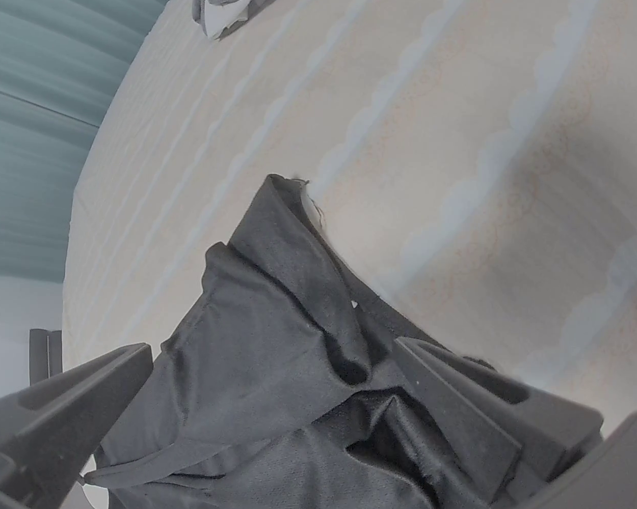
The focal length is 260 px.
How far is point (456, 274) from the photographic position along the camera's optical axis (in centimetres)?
11.9

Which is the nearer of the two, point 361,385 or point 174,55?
point 361,385

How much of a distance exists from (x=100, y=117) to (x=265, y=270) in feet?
5.35

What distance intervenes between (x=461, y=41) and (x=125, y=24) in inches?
60.32

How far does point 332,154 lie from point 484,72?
102mm

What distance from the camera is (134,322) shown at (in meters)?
0.29

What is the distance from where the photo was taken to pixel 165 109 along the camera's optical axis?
0.34 meters

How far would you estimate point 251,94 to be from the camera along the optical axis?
0.22m

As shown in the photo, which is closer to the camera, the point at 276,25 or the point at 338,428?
the point at 338,428

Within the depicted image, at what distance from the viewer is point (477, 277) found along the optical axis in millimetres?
114

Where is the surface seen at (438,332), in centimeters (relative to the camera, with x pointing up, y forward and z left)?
(-3.7, 12.1, -5.6)

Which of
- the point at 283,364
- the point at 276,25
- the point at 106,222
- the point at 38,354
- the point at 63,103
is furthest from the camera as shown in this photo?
the point at 38,354

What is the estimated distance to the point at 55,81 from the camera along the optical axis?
2.371 ft

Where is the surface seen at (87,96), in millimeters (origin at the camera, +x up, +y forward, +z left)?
(815, 893, 1196)

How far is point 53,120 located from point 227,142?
5.189 feet

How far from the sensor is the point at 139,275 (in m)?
0.30

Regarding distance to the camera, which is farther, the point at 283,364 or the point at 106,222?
the point at 106,222

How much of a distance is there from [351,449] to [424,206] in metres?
0.12

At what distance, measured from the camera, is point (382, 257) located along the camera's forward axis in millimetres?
140

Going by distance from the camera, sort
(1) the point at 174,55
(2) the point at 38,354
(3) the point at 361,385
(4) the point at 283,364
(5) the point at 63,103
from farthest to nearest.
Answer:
(2) the point at 38,354 → (5) the point at 63,103 → (1) the point at 174,55 → (4) the point at 283,364 → (3) the point at 361,385

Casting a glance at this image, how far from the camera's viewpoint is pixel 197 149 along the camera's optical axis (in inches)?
10.13

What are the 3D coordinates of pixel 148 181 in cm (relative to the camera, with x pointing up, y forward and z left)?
(10.3, 32.7, 24.9)

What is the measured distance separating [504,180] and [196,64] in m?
0.41
